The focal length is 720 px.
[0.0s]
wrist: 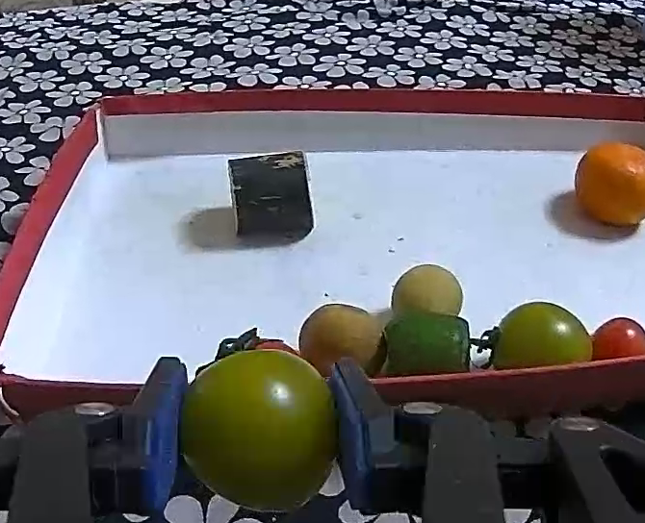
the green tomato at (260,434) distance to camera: 13.2 cm
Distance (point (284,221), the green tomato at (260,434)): 18.9 cm
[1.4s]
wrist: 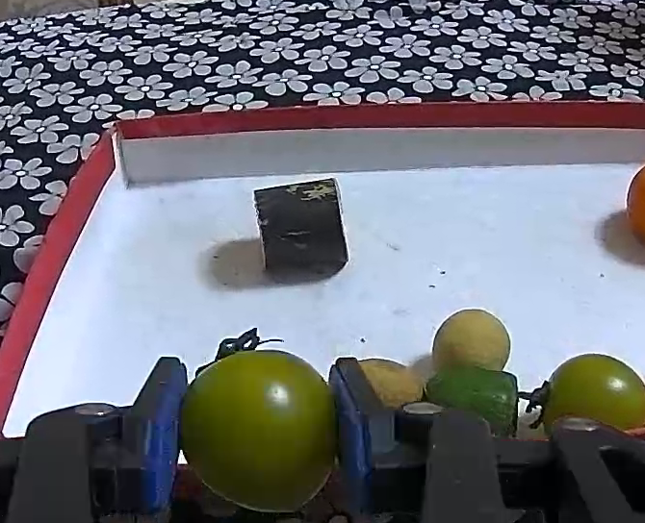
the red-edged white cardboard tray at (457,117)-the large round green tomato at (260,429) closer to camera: the large round green tomato
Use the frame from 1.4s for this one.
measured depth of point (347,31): 52.4 cm
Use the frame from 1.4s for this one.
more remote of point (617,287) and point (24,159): point (24,159)
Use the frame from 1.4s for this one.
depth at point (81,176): 30.1 cm
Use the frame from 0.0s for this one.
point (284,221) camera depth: 31.4 cm
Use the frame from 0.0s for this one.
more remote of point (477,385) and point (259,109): point (259,109)
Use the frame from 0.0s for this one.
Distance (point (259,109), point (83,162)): 9.5 cm
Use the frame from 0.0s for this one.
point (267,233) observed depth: 32.5 cm
